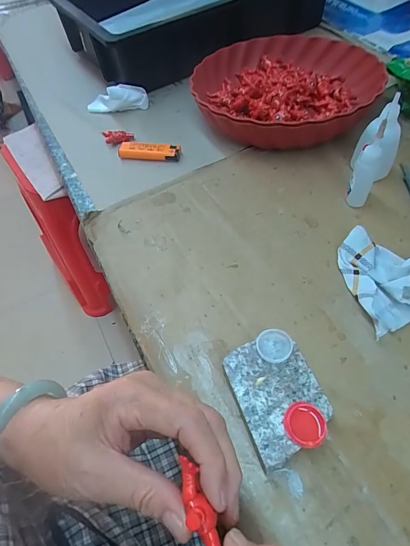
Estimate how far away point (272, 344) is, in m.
0.263
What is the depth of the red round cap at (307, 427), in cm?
23.0
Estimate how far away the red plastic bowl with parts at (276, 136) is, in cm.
46.3
